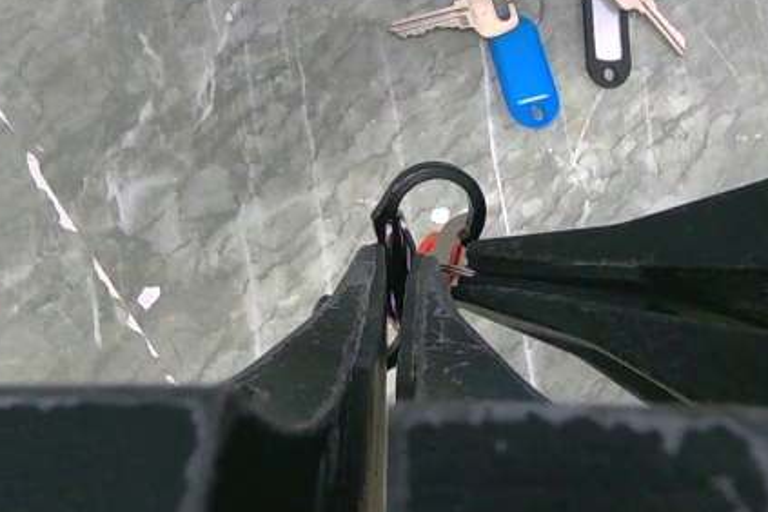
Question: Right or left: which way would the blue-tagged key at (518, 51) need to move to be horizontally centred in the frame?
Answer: left

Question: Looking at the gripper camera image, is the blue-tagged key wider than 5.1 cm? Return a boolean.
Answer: false

